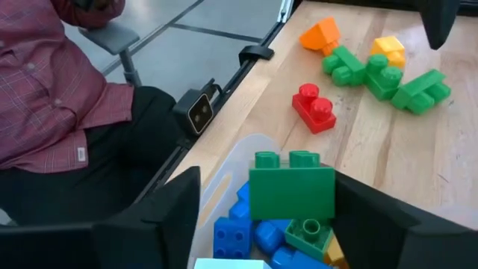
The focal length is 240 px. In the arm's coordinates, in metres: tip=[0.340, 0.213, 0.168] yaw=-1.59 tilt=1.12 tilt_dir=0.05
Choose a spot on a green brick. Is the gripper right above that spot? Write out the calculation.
Green brick: pixel (291, 190)
Going straight down, the gripper lands at: (263, 176)
Offset right in the image ≈ 0.010 m
Offset up in the image ≈ -0.016 m
Image right, in the arm's axes = (cos(yaw), sin(yaw)) = (cos(-1.59), sin(-1.59)) = (-0.019, -1.000)
Image up, in the arm's axes = (-sin(yaw), cos(yaw)) = (1.000, -0.019)
Move = offset right * image right + offset up * image up = 0.010 * (-0.019, -1.000) + (-0.016) * (1.000, -0.019) = (-0.016, -0.010) m
Target = tip + move = (0.340, 0.213) + (-0.016, -0.010) = (0.324, 0.203) m
Length of the move = sqrt((-0.016)^2 + (-0.010)^2) = 0.019 m
Lined up (within 0.02 m)? 0.019 < 0.02, so yes
